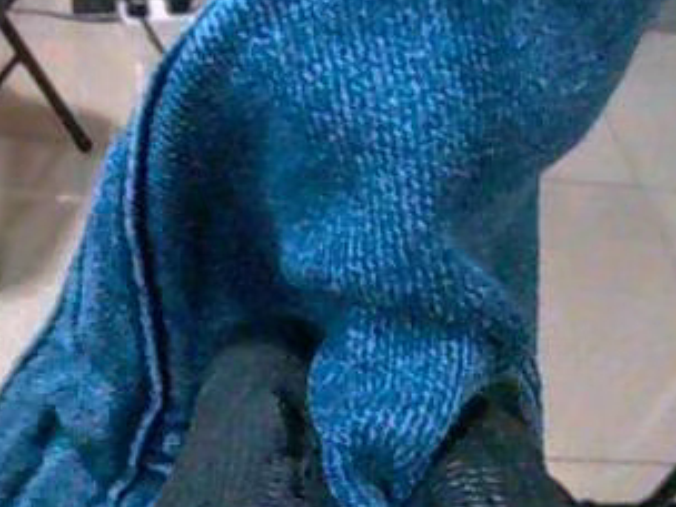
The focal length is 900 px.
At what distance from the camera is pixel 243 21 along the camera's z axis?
81 millimetres

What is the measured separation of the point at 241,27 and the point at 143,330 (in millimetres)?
34

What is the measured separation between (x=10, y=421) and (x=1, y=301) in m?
1.081

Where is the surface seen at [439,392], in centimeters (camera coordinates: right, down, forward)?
(0.8, 1.1, 7.2)

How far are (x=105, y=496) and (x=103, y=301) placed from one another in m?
0.022

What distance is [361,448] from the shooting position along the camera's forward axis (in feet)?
0.230

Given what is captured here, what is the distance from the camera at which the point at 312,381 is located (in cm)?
7.6

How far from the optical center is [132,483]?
0.097 meters

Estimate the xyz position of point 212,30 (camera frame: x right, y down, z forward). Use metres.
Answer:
(-0.012, -0.020, 0.082)

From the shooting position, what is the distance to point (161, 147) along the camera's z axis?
8.8 cm

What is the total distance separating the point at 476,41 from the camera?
0.266 ft

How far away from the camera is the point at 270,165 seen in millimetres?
87

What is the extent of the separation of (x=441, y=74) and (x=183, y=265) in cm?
3.4

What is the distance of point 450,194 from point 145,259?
34mm

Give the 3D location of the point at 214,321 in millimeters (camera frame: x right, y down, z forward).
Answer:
(-13, 7, 93)

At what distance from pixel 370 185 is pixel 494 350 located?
0.061 feet

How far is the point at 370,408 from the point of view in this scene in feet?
0.235

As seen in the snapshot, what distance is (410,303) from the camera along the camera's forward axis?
7.6 centimetres

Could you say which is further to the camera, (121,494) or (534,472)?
(121,494)
